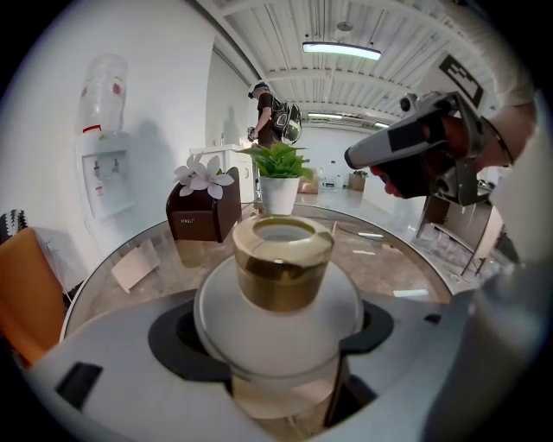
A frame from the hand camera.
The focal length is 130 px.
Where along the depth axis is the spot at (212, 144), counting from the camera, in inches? Looks like 64.8 inches.
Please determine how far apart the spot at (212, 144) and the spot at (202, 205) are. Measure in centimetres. Around 198.8 centimetres, point to point.
